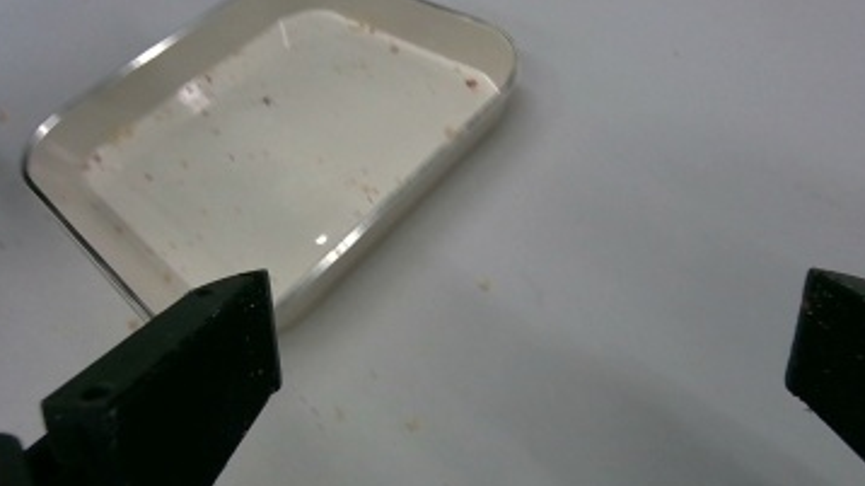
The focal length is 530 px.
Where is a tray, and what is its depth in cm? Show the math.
Position in the image: (80, 129)
Opposite edges: (110, 274), (419, 0)
Size in the image = sqrt((419 - 110)^2 + (274 - 0)^2) = 413 px
True size ≈ 15.3 cm
Depth = focal length * true size / size in the image = 530 * 15.3 / 413 = 19.6 cm
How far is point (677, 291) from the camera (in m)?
0.146
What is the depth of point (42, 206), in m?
0.207
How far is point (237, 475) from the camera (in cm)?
13.6
